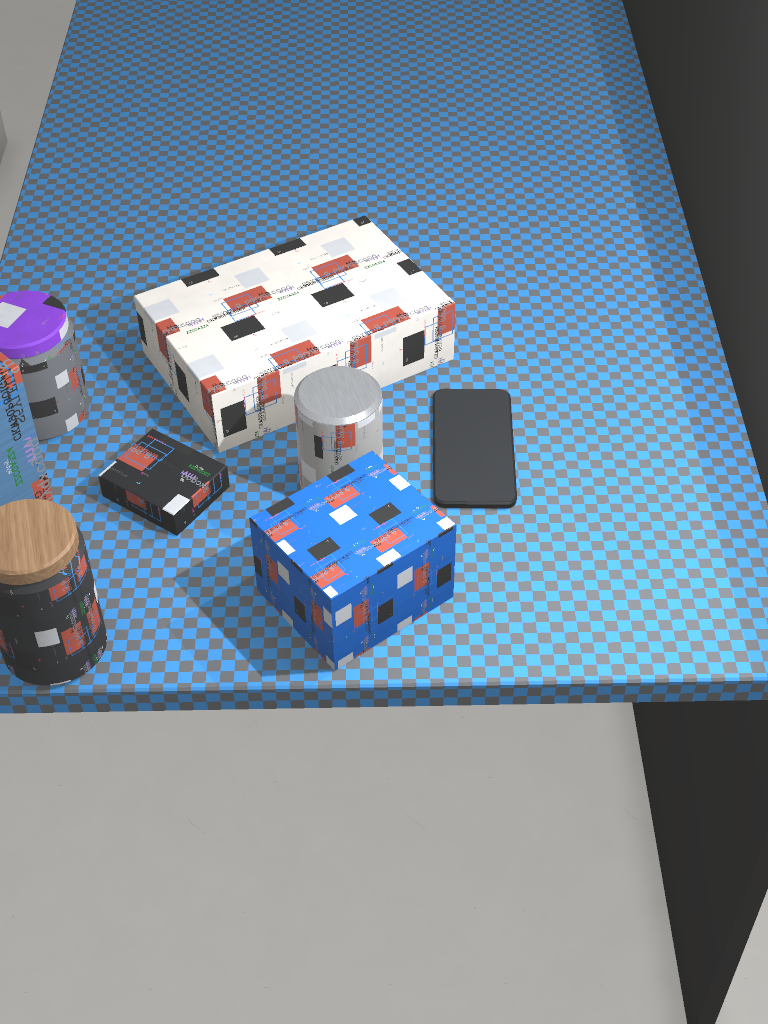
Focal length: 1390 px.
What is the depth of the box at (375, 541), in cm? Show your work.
Actual size ≈ 15.7 cm
Edge pixels: (273, 606), (434, 505)
Size in pixels = √((434 - 273)² + (606 - 505)²) = 190 px
Distance from the camera = focal length · actual size / size in pixels = 1390 · 15.7 / 190 = 114.9 cm
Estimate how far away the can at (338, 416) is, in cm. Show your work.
Actual size ≈ 8.7 cm
Edge pixels: (335, 366), (342, 466)
Size in pixels = √((342 - 335)² + (466 - 366)²) = 100 px
Distance from the camera = focal length · actual size / size in pixels = 1390 · 8.7 / 100 = 120.9 cm
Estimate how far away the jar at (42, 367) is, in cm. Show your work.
Actual size ≈ 13.3 cm
Edge pixels: (26, 291), (57, 435)
Size in pixels = √((57 - 26)² + (435 - 291)²) = 147 px
Distance from the camera = focal length · actual size / size in pixels = 1390 · 13.3 / 147 = 125.8 cm
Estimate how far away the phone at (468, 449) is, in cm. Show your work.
Actual size ≈ 7.3 cm
Edge pixels: (433, 449), (513, 449)
Size in pixels = 513 - 433 = 80 px
Distance from the camera = focal length · actual size / size in pixels = 1390 · 7.3 / 80 = 126.8 cm
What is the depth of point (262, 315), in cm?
129.6
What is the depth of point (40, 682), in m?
1.078
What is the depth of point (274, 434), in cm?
128.5
